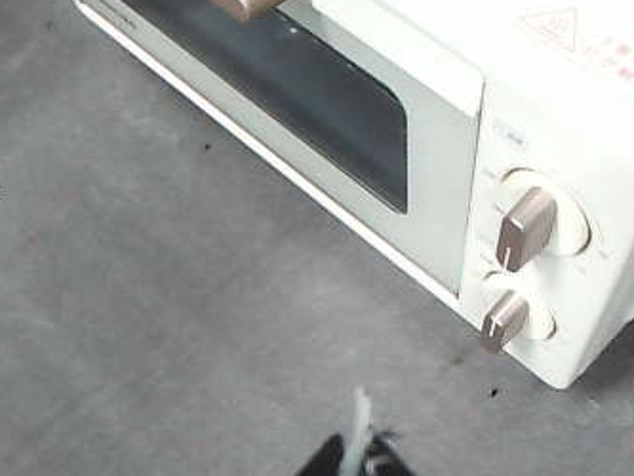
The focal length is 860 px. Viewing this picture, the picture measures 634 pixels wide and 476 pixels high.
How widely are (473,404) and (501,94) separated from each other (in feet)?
0.645

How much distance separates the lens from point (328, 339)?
44.0 cm

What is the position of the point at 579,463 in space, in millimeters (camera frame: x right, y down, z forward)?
(125, 107, 397)

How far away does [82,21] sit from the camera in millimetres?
562

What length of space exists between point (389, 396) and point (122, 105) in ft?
0.796

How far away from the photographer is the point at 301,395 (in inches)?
16.76

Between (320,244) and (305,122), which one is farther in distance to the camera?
(320,244)

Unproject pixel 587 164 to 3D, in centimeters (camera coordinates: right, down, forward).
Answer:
(8.2, -2.2, 25.8)

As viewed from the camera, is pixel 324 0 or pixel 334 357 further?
pixel 334 357

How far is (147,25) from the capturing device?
477 mm

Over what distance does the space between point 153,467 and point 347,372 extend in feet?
0.345

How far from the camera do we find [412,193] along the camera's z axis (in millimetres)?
368

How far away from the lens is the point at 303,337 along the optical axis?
441 millimetres

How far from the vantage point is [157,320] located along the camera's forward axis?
0.452m

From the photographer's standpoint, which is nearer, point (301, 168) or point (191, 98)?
point (301, 168)

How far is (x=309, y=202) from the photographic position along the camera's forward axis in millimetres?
483

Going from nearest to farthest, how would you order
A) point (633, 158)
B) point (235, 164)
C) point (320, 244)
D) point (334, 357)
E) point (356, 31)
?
point (633, 158), point (356, 31), point (334, 357), point (320, 244), point (235, 164)

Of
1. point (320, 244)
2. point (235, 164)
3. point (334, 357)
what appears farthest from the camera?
point (235, 164)

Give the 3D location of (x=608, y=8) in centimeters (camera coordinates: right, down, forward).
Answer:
(9.0, -7.1, 26.7)

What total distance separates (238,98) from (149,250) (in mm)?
98

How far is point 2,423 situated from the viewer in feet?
1.408

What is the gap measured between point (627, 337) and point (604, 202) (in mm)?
187

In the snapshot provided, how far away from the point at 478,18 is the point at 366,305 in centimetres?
20.8
